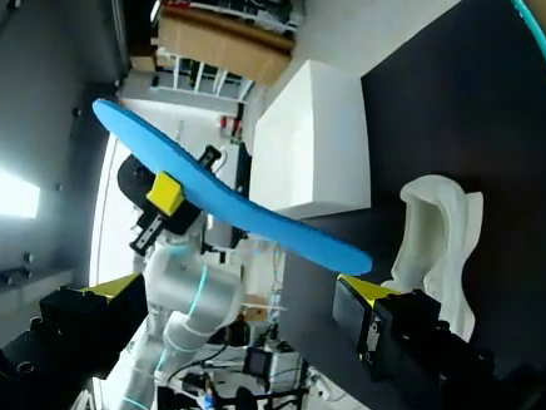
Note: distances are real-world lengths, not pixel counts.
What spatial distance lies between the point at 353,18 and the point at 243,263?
3484 mm

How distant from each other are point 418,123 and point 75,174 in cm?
533.0

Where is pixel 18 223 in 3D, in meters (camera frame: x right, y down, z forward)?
(-3.454, 0.353, 2.373)

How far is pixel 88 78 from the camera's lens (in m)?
3.79

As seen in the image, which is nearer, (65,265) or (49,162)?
(49,162)

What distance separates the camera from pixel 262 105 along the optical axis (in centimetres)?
400.7

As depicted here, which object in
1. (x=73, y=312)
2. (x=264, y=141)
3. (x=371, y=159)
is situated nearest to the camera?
(x=73, y=312)

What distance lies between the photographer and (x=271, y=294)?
2830 mm

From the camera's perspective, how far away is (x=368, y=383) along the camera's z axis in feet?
1.33

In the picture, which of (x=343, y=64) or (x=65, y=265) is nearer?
(x=343, y=64)

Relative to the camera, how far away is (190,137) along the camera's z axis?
4.83 meters

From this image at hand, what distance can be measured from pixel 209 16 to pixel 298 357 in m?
3.71

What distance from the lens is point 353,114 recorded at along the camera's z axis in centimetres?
52.1

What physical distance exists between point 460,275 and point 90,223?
523.2 centimetres

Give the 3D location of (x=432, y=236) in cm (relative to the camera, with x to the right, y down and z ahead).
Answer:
(21.9, 4.6, 31.4)

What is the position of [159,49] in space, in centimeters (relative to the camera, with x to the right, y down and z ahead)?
(-177.1, -249.0, 344.3)

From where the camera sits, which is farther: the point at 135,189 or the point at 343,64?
the point at 343,64

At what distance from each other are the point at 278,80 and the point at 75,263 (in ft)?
15.70

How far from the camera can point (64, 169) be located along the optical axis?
378.1cm

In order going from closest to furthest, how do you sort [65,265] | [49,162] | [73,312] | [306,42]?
[73,312], [306,42], [49,162], [65,265]

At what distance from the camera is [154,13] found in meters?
3.58

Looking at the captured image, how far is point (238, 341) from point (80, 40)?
479.2 centimetres

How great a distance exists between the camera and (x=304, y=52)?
8.765ft
